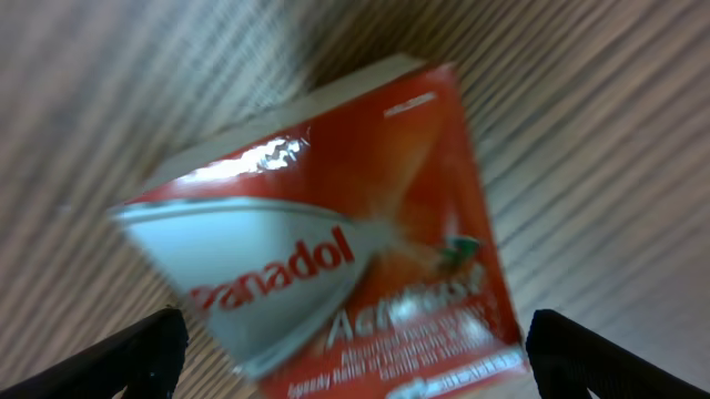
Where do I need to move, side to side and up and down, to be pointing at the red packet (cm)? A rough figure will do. 1 to the left, 4 up
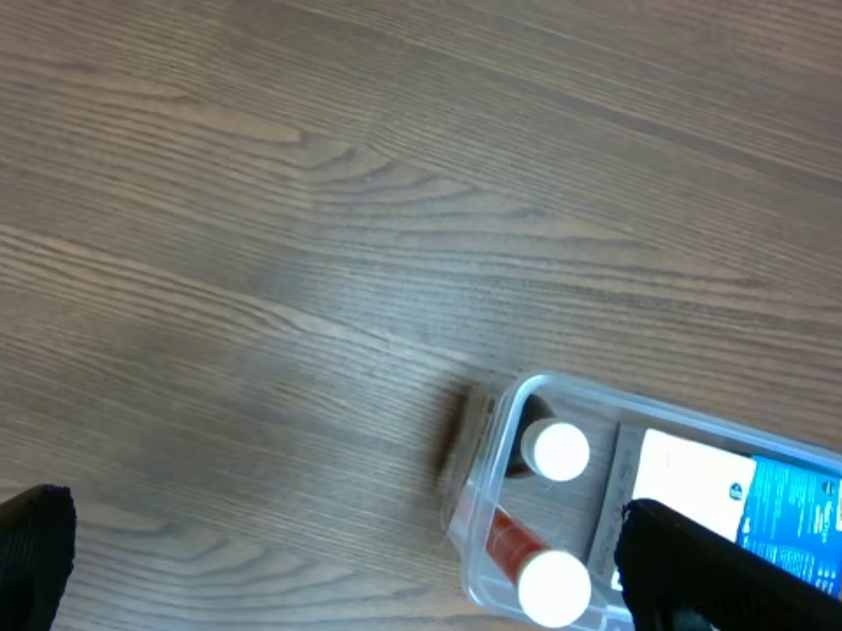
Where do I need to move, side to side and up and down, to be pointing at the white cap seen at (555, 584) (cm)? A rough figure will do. 10 to the right, 15 down
